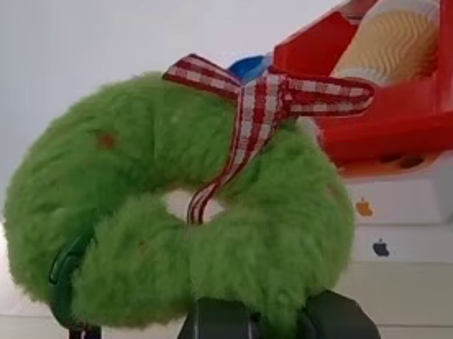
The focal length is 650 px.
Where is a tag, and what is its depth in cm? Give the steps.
Location: (68, 284)
Edges: (62, 324), (72, 240)
Apparent size = √((72 − 62)² + (324 − 240)²) = 85 px
Physical size ≈ 1.4 cm
Depth = focal length × physical size / apparent size = 650 × 1.4 / 85 = 10.7 cm
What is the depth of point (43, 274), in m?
0.105
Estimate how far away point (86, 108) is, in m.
0.112
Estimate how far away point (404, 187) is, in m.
0.359
